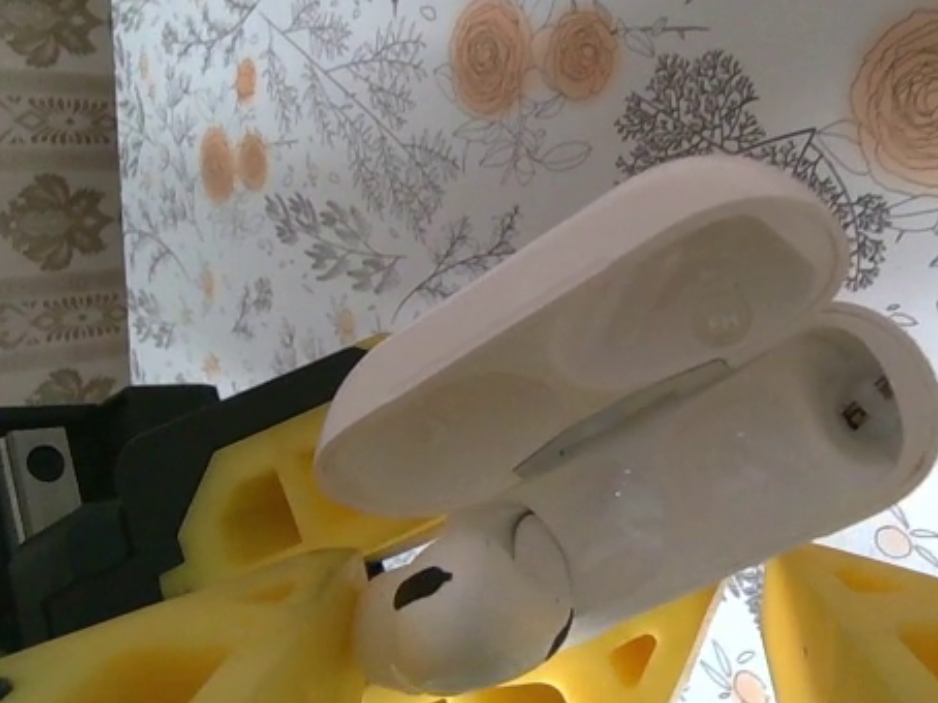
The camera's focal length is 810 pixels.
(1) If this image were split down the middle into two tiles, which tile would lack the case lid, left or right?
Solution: Left
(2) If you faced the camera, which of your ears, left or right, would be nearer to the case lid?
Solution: Left
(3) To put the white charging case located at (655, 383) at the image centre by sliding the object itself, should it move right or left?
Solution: Left
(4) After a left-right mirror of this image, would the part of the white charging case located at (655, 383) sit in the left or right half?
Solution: Left
